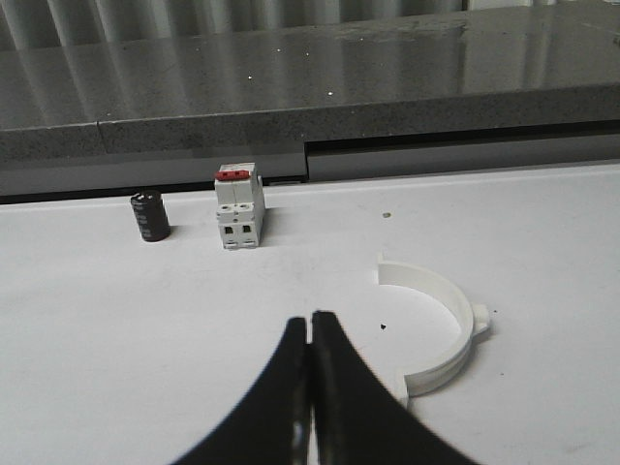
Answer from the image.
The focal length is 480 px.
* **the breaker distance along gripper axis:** 13.1 in
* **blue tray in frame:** no
